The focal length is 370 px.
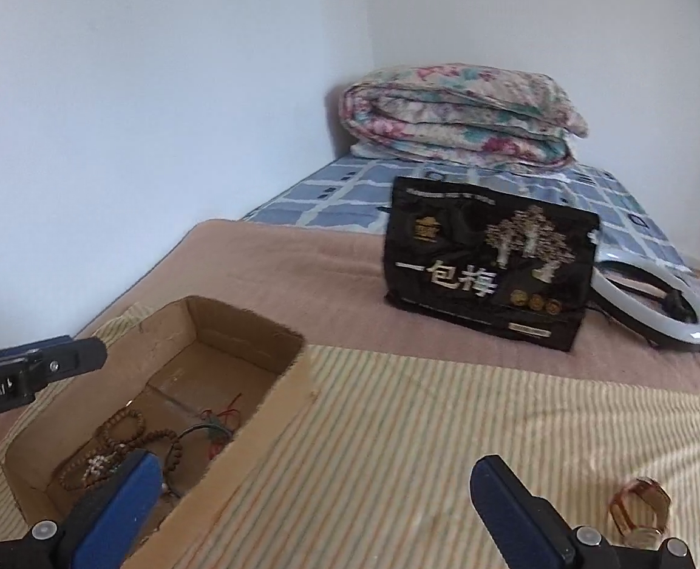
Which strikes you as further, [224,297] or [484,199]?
[224,297]

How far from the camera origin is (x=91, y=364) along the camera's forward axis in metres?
0.17

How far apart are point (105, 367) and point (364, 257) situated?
14.78 inches

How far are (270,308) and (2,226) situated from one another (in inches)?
14.78

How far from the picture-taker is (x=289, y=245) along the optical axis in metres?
0.59

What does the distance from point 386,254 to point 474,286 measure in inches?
4.14

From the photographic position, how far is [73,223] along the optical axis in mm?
416

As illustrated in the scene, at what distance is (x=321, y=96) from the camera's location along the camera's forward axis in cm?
104.9

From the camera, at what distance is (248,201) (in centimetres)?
80.9

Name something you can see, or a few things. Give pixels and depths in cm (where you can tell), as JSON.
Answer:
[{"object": "black printed bag", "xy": [486, 263], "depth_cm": 38.5}, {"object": "white ring light", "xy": [656, 299]}, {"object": "box", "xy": [249, 317], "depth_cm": 33.3}]

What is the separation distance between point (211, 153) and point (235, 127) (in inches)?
3.84

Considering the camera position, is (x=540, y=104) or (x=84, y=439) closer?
(x=84, y=439)

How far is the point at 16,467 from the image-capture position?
192 mm

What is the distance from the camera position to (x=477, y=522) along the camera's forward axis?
0.22 metres

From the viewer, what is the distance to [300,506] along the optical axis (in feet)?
0.77

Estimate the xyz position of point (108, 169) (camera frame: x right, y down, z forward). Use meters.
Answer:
(-0.352, -0.190, 0.458)

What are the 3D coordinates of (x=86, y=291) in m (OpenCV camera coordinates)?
(-0.386, -0.004, 0.453)

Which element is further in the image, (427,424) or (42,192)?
(42,192)
